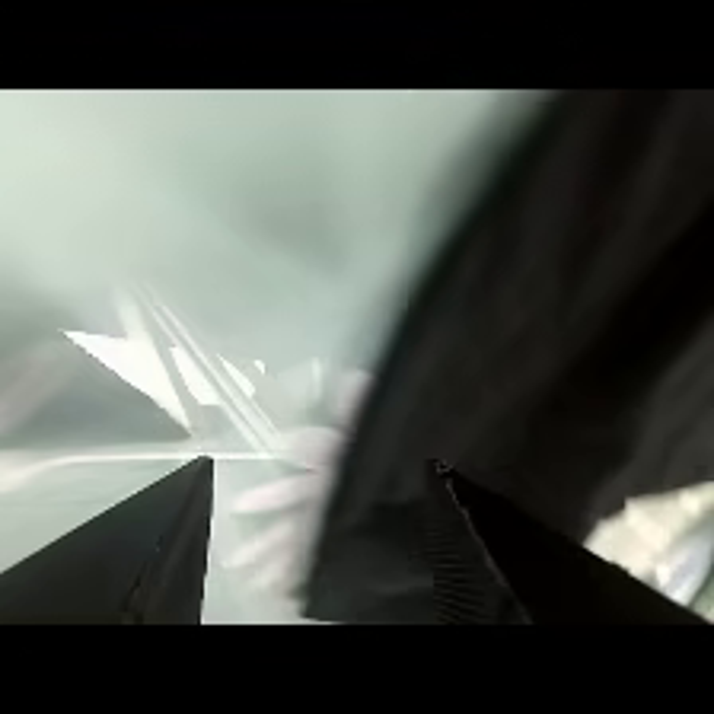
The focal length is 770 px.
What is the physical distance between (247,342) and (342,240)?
0.031m

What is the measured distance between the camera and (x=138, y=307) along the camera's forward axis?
14.8 cm

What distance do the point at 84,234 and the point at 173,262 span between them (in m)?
0.020

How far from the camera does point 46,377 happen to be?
0.478 ft

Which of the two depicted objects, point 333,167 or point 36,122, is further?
point 333,167

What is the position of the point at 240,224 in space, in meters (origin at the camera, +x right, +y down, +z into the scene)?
(-0.018, -0.028, 0.149)

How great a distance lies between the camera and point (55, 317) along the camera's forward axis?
0.138 meters

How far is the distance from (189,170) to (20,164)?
2.9 centimetres

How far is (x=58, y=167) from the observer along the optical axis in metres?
0.118

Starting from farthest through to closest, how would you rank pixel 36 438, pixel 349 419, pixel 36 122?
pixel 349 419, pixel 36 438, pixel 36 122

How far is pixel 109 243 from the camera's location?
135 millimetres

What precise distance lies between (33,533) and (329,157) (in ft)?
0.344

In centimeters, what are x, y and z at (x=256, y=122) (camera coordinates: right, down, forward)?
(-1.3, -4.4, 13.5)

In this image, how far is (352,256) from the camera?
17.6cm

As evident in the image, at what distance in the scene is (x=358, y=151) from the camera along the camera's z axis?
0.156 m

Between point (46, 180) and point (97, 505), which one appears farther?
point (97, 505)

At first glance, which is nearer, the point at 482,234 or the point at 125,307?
the point at 125,307

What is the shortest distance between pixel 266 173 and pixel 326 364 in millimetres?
64

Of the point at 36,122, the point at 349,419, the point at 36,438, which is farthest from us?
the point at 349,419

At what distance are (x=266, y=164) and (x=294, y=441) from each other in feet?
0.293

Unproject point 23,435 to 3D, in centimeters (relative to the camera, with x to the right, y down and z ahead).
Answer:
(-6.1, 1.3, 15.1)

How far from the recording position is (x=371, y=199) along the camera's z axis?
0.168 meters

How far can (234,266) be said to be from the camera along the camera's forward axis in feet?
0.511
